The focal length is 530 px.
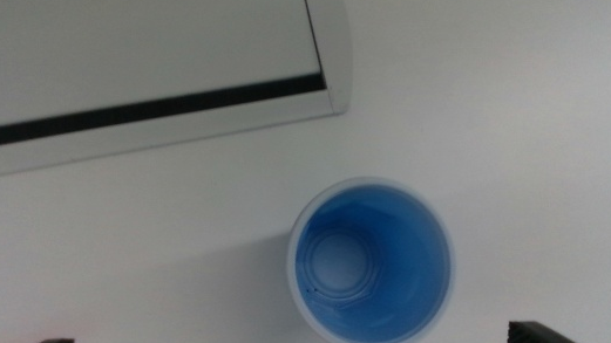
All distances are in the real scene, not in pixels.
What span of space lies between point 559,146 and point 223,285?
20.8cm

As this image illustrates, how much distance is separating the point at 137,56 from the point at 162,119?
0.126 ft

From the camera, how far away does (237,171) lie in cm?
29.3

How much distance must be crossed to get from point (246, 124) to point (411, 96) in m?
0.096

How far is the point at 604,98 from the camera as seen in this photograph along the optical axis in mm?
317

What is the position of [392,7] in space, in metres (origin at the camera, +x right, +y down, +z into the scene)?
(0.051, -0.097, 0.314)

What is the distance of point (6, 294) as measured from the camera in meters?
0.277

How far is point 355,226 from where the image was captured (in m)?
0.278

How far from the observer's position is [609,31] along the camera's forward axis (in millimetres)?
322

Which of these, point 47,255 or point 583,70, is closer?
point 47,255

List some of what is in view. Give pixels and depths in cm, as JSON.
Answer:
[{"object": "cup", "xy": [368, 263], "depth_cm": 28.2}]

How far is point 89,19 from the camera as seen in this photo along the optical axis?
298mm

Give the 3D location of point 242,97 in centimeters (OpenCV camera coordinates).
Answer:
(-3.5, -4.1, 29.8)

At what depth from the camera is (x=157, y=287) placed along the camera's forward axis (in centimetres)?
28.2

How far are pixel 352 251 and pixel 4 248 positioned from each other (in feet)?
0.599

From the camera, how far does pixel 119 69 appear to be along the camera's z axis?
29.5cm
